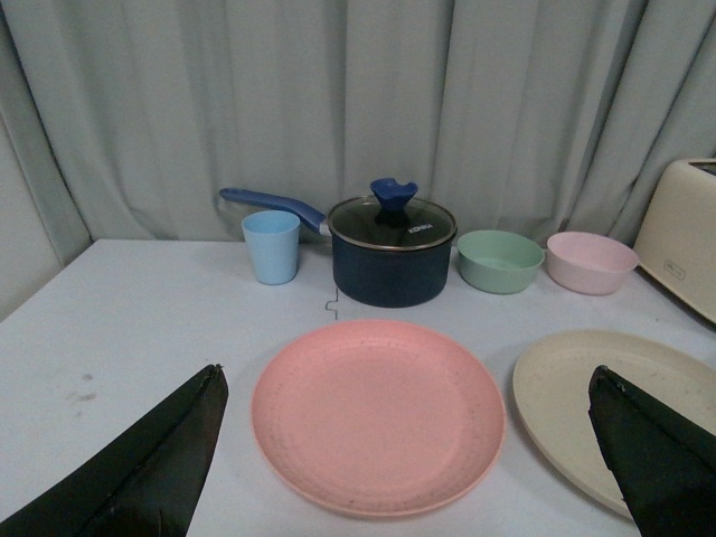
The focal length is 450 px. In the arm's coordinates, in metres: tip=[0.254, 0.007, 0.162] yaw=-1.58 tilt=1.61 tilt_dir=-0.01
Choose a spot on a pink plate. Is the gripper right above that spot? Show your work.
Pink plate: pixel (379, 413)
Where the gripper would land: below the picture
Offset right in the picture ≈ 0.022 m
Offset up in the picture ≈ 0.237 m
Picture right, in the arm's axes = (cos(yaw), sin(yaw)) = (cos(-1.58), sin(-1.58)) = (-0.009, -1.000)
Picture up, in the arm's axes = (-sin(yaw), cos(yaw)) = (1.000, -0.009)
Move = offset right · picture right + offset up · picture up = 0.022 · (-0.009, -1.000) + 0.237 · (1.000, -0.009) = (0.237, -0.024) m
Target = tip + move = (0.254, 0.007) + (0.237, -0.024) = (0.491, -0.017) m
Length of the move = √(0.237² + (-0.024)²) = 0.238 m
Lined up (within 0.02 m)? 0.238 ≥ 0.02, so no
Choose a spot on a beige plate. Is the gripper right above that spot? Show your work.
Beige plate: pixel (562, 396)
Where the gripper would land: below the picture
Offset right in the picture ≈ 0.202 m
Offset up in the picture ≈ 0.252 m
Picture right, in the arm's axes = (cos(yaw), sin(yaw)) = (cos(-1.58), sin(-1.58)) = (-0.009, -1.000)
Picture up, in the arm's axes = (-sin(yaw), cos(yaw)) = (1.000, -0.009)
Move = offset right · picture right + offset up · picture up = 0.202 · (-0.009, -1.000) + 0.252 · (1.000, -0.009) = (0.250, -0.204) m
Target = tip + move = (0.254, 0.007) + (0.250, -0.204) = (0.504, -0.197) m
Length of the move = √(0.250² + (-0.204)²) = 0.323 m
Lined up (within 0.02 m)? 0.323 ≥ 0.02, so no
